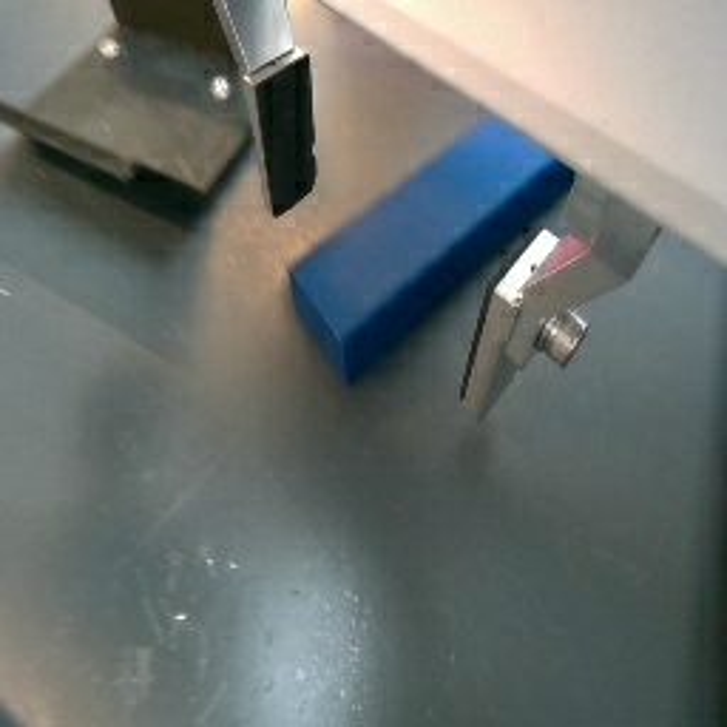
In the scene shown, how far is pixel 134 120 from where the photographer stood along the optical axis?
0.215m

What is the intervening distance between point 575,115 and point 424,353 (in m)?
0.096

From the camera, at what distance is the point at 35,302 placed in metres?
0.178

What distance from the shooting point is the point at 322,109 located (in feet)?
0.730

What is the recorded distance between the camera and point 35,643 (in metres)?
0.124

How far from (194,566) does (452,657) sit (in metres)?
0.076

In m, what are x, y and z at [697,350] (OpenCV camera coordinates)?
(0.119, -0.003, 0.153)

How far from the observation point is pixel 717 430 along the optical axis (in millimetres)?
140

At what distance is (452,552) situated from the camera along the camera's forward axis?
0.129m

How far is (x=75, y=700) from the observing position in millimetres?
118

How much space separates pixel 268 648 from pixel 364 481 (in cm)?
4.5

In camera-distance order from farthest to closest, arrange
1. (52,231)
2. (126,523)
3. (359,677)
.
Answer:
(52,231)
(126,523)
(359,677)

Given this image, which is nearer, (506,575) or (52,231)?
(506,575)

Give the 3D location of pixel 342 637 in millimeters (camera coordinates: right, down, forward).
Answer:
(-4, 56, 121)

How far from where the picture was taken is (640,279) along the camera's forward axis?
0.167 metres

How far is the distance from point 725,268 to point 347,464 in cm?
15.8

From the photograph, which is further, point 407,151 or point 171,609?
point 407,151
